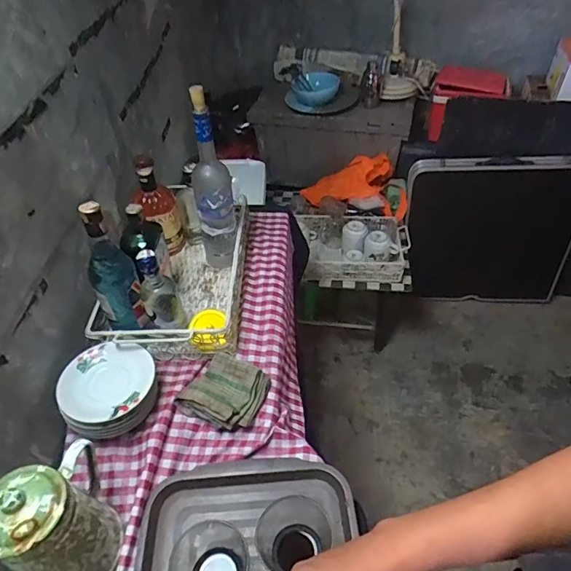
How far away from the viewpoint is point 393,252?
145.2cm

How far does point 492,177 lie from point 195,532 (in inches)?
58.30

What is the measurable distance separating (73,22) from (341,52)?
3.326 ft

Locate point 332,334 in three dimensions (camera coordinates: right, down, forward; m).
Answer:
(0.191, 0.200, 1.841)

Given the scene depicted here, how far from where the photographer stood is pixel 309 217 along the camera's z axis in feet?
5.173

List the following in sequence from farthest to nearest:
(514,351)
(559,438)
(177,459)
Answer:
1. (514,351)
2. (559,438)
3. (177,459)

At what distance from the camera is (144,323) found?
2.644 feet

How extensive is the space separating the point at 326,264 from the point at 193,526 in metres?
0.890

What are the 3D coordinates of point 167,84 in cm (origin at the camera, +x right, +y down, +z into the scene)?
(-37.2, -63.8, 143.4)

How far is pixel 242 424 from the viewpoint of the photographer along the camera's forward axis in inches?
28.74

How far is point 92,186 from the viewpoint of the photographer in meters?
0.869

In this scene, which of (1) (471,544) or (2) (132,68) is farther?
(2) (132,68)

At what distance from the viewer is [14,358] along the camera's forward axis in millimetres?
640

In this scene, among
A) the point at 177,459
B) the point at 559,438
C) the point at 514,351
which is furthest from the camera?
the point at 514,351

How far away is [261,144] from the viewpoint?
1.766m

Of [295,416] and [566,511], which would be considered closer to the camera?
[566,511]

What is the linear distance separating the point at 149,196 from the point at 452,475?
4.032 ft

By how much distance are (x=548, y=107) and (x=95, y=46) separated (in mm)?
1311

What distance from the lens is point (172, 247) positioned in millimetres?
1021

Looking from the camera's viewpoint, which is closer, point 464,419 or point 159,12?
point 159,12

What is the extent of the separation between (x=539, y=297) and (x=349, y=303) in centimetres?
93.4

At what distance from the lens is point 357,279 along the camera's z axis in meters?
1.449

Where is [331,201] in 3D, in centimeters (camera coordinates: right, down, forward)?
(15.6, -28.3, 152.6)
